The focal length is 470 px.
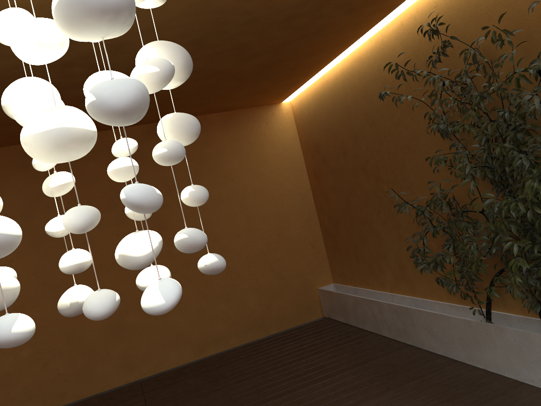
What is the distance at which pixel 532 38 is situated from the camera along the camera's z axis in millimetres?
2967

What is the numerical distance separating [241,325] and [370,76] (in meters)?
3.43

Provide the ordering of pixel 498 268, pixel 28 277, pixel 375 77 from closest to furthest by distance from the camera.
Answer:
pixel 498 268
pixel 375 77
pixel 28 277

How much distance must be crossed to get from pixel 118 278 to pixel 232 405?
226cm

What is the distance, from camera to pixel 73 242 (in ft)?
17.9

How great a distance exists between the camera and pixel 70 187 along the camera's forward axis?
1151 millimetres

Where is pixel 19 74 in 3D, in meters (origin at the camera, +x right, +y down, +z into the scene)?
(-1.83, -0.93, 3.40)

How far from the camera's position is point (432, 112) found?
13.0 ft

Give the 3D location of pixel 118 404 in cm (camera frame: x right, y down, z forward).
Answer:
(-158, 209, 485)

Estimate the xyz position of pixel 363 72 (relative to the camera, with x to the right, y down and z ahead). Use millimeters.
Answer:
(940, -1326, 4750)

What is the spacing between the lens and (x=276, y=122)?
6.43m

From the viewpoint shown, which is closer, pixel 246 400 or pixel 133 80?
pixel 133 80

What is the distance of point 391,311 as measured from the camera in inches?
188

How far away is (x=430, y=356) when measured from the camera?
418 cm

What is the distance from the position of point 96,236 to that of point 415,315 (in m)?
3.67

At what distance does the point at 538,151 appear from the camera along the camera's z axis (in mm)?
3100

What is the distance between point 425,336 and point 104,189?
154 inches

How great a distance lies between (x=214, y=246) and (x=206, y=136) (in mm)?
1421

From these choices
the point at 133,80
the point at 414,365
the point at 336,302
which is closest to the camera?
the point at 133,80

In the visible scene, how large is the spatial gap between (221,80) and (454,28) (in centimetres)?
225

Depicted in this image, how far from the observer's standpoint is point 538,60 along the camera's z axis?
266 centimetres

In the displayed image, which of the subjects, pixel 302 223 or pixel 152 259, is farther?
pixel 302 223

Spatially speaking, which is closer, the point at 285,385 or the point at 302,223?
the point at 285,385
